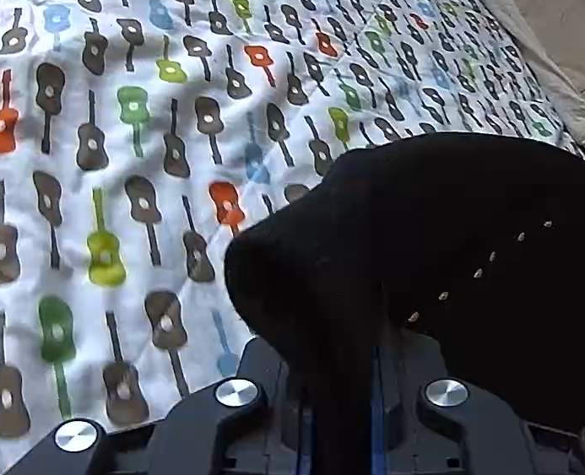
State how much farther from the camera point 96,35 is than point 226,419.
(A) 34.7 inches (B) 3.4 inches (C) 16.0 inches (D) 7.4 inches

D

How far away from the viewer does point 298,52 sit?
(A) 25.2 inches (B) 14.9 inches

B

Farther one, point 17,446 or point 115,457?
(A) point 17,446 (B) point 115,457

A

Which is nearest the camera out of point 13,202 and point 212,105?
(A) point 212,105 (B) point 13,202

B

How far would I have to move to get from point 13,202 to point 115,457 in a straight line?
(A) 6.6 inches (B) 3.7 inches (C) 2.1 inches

A

